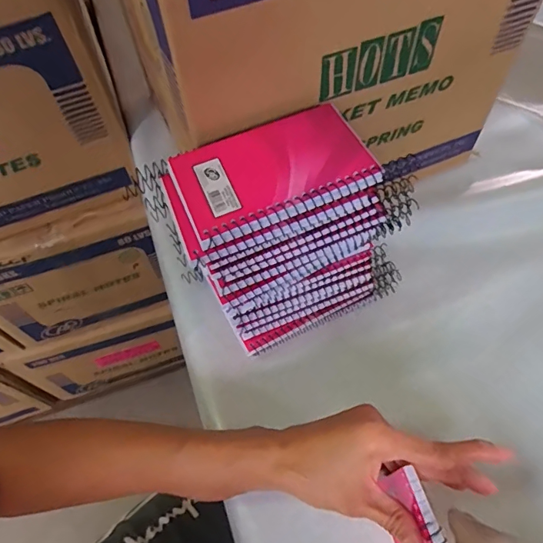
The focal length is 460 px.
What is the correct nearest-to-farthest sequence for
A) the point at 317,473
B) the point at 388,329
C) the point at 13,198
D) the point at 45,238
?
the point at 317,473
the point at 388,329
the point at 13,198
the point at 45,238

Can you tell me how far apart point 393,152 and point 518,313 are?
195 millimetres

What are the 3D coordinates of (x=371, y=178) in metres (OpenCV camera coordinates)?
(0.067, -0.062, 0.310)

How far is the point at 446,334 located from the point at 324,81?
25.1 centimetres

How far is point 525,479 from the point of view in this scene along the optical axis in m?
0.365

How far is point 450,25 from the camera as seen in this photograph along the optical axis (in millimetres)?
352

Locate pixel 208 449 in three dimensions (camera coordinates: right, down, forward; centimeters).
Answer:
(-4.4, 12.4, 32.3)

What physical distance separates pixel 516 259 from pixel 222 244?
330 mm

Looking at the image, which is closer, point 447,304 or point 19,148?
point 447,304

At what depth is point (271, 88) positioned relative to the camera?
1.129ft

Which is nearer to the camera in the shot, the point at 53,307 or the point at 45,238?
the point at 45,238

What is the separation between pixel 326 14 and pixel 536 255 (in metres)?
0.328

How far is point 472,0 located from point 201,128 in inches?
8.73

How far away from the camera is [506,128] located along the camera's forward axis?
550mm

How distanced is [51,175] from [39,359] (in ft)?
1.638

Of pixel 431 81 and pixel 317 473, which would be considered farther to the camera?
pixel 431 81

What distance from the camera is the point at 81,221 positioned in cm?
65.0

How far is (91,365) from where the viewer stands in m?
1.036

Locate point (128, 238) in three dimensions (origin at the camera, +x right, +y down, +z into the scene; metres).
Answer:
(-0.213, -0.050, 0.690)

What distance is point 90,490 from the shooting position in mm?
333

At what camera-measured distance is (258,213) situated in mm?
303

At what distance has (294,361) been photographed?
420 mm

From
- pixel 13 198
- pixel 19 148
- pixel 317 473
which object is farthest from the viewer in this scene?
pixel 13 198
